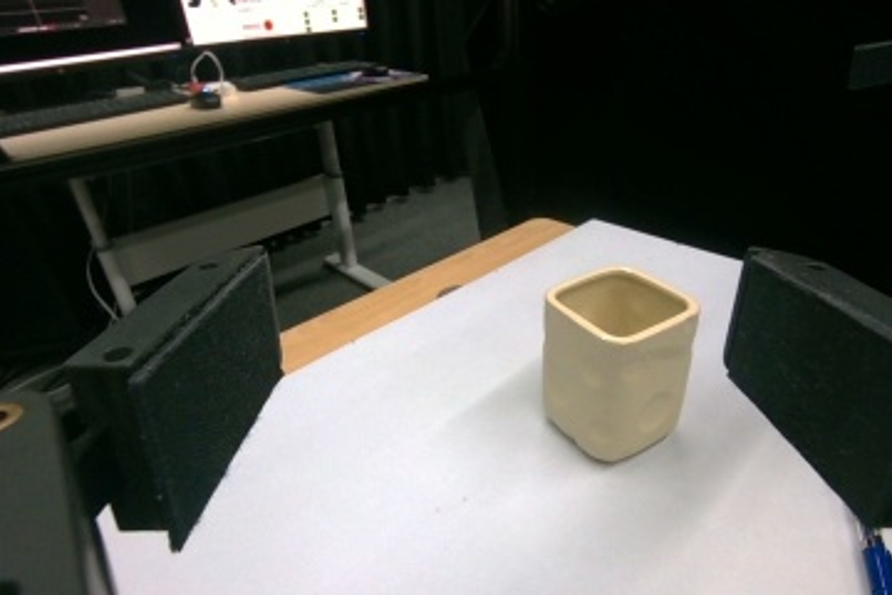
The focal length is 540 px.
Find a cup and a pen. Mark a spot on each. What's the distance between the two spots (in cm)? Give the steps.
Cup: at (620, 321), depth ≈ 40.9 cm
Pen: at (888, 568), depth ≈ 28.5 cm
Offset across the image ≈ 16.7 cm
Depth offset = 40.9 - 28.5 = 12.4 cm
Distance = √(offset across the image² + depth offset²) = √(16.7² + 12.4²) = 20.8 cm
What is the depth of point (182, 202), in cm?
195.7
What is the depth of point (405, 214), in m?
2.59
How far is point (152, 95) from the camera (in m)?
1.45
